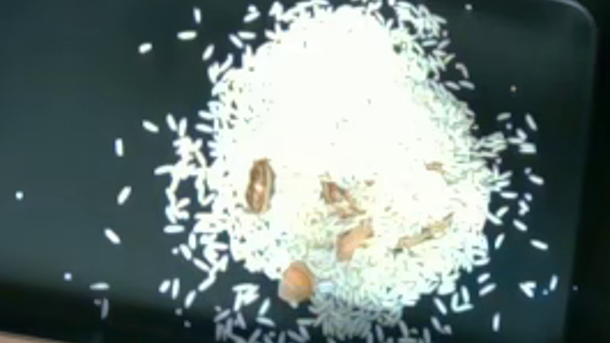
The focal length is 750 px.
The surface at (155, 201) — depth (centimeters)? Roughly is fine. It's roughly 30cm from the lens.
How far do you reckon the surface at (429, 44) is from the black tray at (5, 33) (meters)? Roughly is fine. Roughly 0.17m in a straight line.
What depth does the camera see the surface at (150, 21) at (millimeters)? Roughly 318mm.
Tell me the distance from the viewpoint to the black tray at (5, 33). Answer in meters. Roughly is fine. The black tray at (5, 33) sits about 0.32m away.
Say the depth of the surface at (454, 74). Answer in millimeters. Close to 304mm.
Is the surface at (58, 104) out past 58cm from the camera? No
